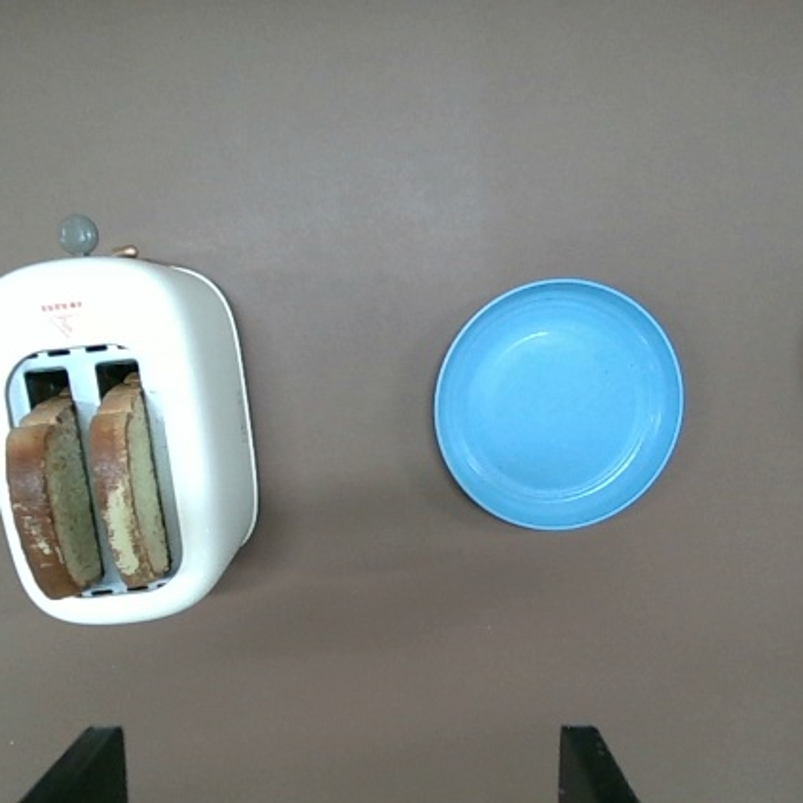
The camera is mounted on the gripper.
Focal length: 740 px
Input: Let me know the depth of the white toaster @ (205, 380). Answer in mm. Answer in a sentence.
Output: The distance between the lens and the white toaster @ (205, 380) is 452 mm.
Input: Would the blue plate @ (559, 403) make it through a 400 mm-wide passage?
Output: Yes
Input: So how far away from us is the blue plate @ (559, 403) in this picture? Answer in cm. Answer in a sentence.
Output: Along the camera's viewing axis, the blue plate @ (559, 403) is 59.7 cm out.
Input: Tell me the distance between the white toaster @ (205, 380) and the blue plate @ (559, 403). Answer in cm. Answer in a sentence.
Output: The actual distance between the white toaster @ (205, 380) and the blue plate @ (559, 403) is close to 28.9 cm.
